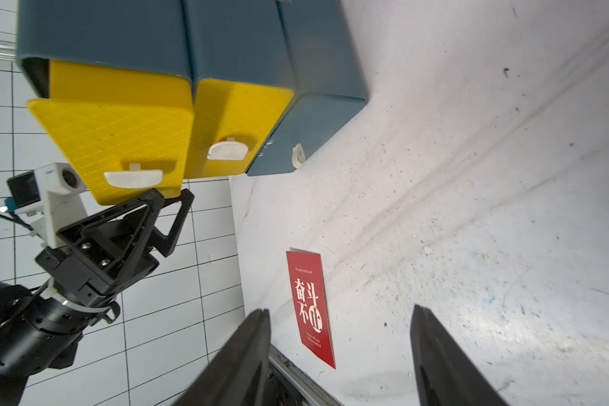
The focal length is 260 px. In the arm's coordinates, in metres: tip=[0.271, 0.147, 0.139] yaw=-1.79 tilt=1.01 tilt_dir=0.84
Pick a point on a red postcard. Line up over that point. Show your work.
Red postcard: at (306, 264)
Where the gripper would land: (496, 256)
Offset right in the image ≈ -0.260 m
Offset up in the image ≈ -0.083 m
Image right, in the arm's axes = (cos(yaw), sin(yaw)) = (cos(-1.79), sin(-1.79)) = (-0.217, -0.976)
Image up, in the arm's axes = (-sin(yaw), cos(yaw)) = (0.976, -0.217)
Move = offset right × image right + offset up × image up = -0.260 × (-0.217, -0.976) + (-0.083) × (0.976, -0.217) = (-0.025, 0.272) m
New position = tip + move = (0.271, 0.147) + (-0.025, 0.272) = (0.246, 0.419) m
Distance to move = √((-0.025)² + 0.272²) = 0.273 m
Lined up to begin with (within 0.02 m)? 0.273 ≥ 0.02, so no
